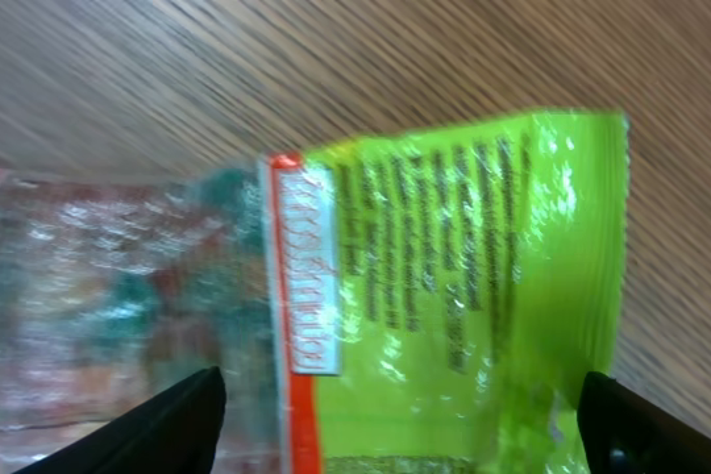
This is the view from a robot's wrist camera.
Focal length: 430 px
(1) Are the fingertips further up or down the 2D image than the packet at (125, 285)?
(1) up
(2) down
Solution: 2
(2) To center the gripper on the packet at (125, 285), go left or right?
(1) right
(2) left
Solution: 2
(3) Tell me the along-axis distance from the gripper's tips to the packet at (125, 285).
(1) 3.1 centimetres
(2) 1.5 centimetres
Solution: 1
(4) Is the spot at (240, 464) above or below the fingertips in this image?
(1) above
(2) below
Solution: 2
